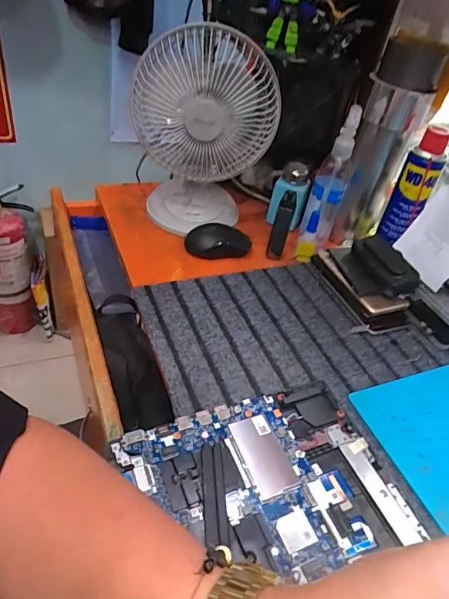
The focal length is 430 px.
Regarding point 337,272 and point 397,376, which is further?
point 337,272

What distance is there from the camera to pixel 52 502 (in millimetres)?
258

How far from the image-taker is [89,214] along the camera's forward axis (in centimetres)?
78.9

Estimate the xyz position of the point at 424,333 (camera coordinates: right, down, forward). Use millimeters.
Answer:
(270, 46, 585)

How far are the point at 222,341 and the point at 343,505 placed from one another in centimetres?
22.0

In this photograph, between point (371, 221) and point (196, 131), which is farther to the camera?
point (371, 221)

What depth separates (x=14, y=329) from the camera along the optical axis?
1528mm

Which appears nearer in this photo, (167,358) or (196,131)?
(167,358)

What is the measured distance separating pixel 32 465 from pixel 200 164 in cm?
50.7

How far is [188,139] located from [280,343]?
316 millimetres

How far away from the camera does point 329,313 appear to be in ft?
1.968

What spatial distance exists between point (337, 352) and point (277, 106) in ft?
1.190

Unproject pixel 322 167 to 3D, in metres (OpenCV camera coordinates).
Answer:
(0.153, -0.204, 0.674)

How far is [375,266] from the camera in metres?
0.606

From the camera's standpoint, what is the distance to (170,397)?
0.459 meters

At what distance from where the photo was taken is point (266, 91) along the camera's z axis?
0.620 meters

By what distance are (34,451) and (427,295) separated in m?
0.508

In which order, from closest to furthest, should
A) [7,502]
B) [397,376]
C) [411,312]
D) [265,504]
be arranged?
[7,502] < [265,504] < [397,376] < [411,312]

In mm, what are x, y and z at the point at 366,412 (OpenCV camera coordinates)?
(154, 123, 472)

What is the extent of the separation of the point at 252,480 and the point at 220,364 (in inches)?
5.63

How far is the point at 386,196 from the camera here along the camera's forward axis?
0.712 m

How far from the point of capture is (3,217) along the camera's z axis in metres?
1.355

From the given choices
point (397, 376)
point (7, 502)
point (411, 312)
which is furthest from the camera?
point (411, 312)
